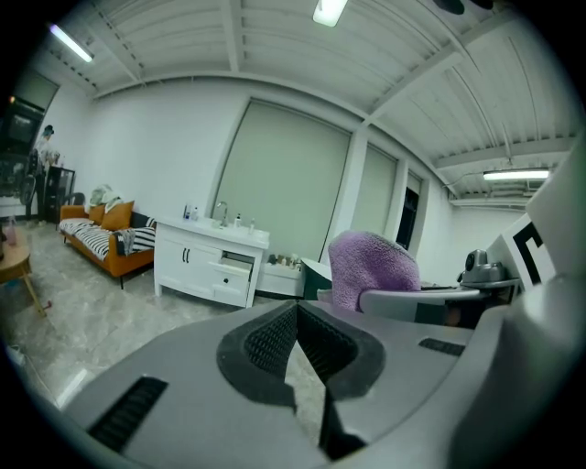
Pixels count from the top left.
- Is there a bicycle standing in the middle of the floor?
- No, there is no bicycle standing in the middle of the floor.
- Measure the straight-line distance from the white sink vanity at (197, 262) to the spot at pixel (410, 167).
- 11.5 ft.
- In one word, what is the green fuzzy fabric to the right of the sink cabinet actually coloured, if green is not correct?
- Purple
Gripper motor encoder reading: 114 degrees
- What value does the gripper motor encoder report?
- The gripper motor encoder reports 114 degrees.
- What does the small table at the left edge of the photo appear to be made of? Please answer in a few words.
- It appears to be wood.
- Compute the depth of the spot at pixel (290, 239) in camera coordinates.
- 5.8 ft.
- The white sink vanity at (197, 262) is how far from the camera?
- 3.3 ft.
